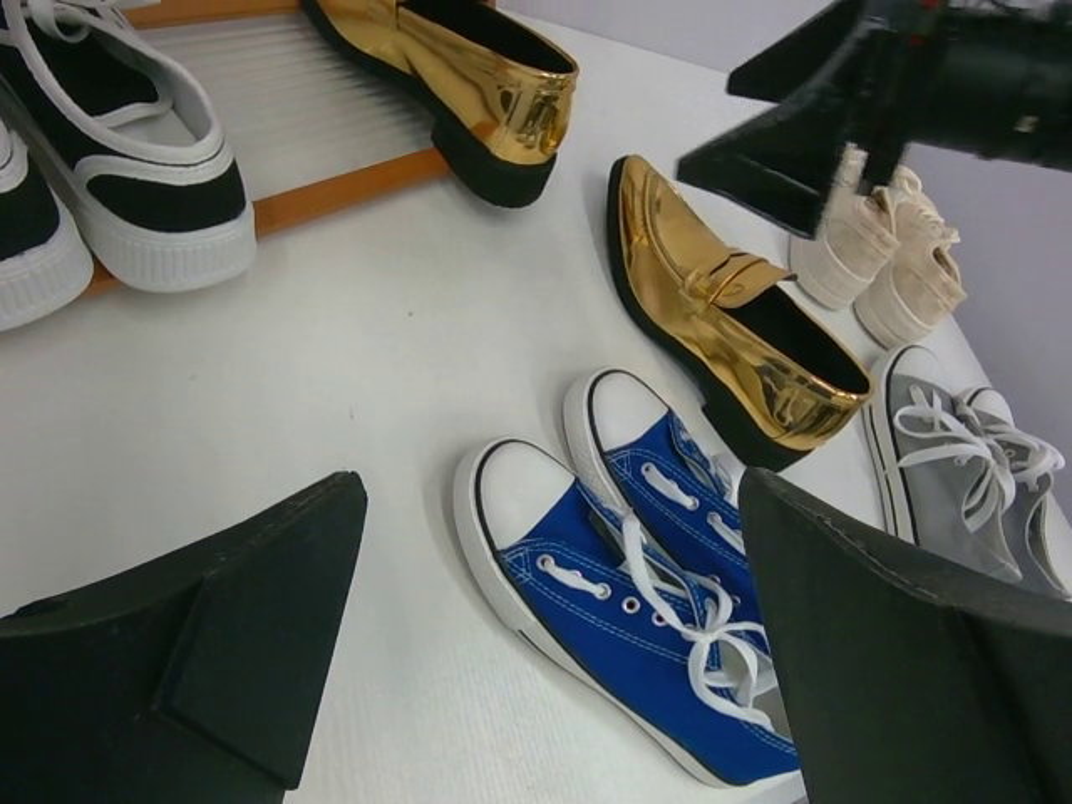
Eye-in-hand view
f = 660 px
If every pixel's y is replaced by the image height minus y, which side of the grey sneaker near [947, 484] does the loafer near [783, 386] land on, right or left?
Left
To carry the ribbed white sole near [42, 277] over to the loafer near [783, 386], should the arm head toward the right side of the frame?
Yes
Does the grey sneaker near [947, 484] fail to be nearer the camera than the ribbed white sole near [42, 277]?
Yes
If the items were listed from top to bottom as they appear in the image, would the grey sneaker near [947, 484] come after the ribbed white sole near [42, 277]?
Yes
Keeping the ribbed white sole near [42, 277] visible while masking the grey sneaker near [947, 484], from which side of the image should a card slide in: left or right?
Right
